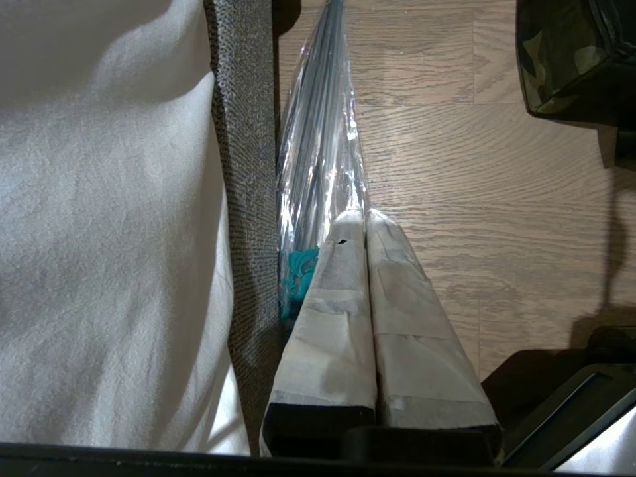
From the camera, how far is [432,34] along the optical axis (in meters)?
0.573

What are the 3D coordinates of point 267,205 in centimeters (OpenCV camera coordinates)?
(-4.6, -3.1, 40.5)

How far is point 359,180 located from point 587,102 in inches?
11.16

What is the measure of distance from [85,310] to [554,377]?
608 millimetres

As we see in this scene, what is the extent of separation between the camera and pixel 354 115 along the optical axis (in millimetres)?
569

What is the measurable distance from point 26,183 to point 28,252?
22 millimetres

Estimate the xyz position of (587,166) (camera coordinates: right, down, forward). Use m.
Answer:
(0.356, -0.095, 0.564)

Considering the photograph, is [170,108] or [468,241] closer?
[170,108]

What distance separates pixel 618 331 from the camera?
0.552m

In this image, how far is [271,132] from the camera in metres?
0.433

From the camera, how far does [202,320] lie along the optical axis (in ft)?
0.733

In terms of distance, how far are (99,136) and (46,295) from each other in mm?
66

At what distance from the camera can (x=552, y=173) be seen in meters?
0.567

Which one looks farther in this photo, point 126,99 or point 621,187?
point 621,187

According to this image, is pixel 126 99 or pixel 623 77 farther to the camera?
pixel 623 77

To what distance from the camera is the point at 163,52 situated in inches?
8.12

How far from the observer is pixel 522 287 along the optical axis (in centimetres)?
57.3

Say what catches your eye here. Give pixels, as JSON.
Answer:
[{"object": "clear plastic sleeve", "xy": [322, 146]}]
